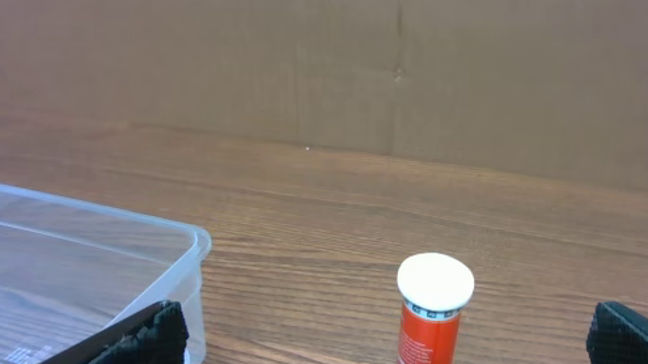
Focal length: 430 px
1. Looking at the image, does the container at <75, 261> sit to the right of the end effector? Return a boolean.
False
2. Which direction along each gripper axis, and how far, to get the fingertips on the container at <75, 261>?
Left: 0.234 m, down: 0.125 m, forward: 0.189 m
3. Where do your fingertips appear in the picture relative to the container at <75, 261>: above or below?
Below
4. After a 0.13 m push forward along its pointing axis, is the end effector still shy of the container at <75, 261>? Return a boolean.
True
